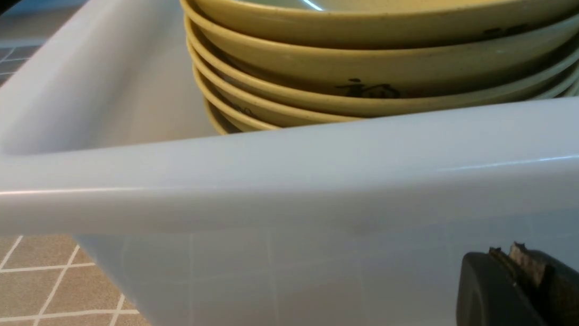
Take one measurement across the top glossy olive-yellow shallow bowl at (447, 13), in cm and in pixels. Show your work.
Physical size ≈ 15.3 cm
Edges: (199, 8), (575, 8)
Size in the image = 575 - 199 = 376 px
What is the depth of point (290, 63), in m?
0.194
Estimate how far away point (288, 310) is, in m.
0.216
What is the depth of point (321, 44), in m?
0.186
